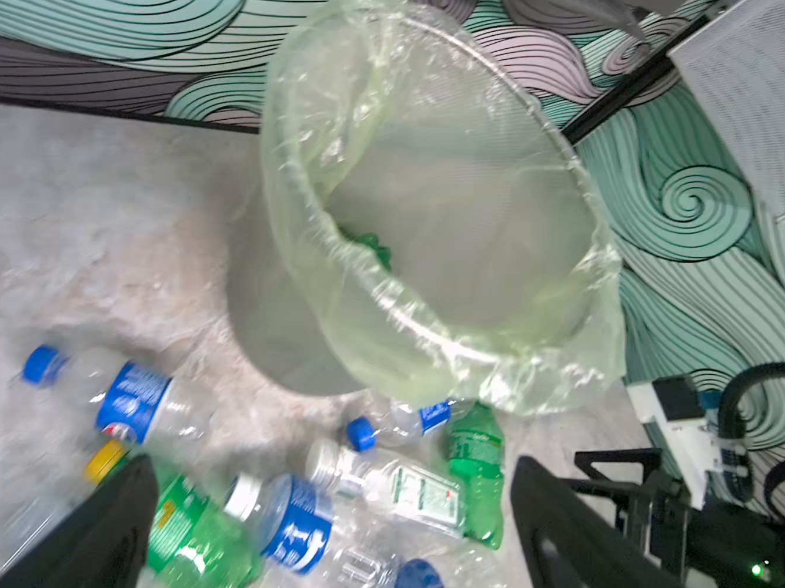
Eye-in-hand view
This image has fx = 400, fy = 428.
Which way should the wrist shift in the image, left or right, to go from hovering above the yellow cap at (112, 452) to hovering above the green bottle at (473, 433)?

right

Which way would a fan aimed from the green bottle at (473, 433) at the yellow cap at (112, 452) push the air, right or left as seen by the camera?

left

